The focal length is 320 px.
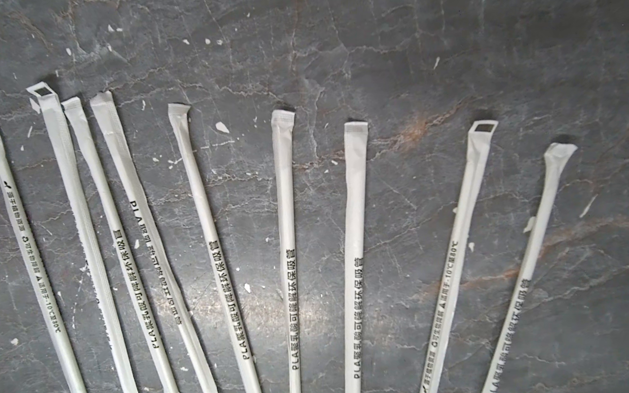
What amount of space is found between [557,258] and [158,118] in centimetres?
27.6

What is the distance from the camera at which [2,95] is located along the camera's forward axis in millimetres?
215

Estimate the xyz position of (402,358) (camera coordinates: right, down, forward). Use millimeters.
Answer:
(66, 114, 229)

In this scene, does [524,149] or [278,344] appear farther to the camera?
[278,344]

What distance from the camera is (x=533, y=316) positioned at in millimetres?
218

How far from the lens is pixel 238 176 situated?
0.214 meters

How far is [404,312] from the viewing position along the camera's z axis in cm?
22.3

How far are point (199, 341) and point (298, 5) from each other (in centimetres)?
22.6

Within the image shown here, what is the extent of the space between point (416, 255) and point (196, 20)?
195 millimetres

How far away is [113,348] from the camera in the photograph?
0.235m

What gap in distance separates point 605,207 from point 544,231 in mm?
37

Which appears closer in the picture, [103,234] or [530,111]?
[530,111]

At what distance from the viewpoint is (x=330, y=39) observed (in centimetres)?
19.8

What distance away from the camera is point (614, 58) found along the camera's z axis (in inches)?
7.52

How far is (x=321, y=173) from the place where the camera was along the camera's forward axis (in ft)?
0.690

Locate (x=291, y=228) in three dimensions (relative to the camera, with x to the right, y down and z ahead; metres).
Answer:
(-0.016, 0.021, 0.212)

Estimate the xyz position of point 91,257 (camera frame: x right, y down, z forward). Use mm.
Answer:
(-161, 42, 223)

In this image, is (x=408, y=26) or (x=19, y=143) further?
(x=19, y=143)

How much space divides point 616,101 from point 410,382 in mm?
214

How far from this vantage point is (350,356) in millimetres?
226

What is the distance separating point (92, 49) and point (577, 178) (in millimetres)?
312
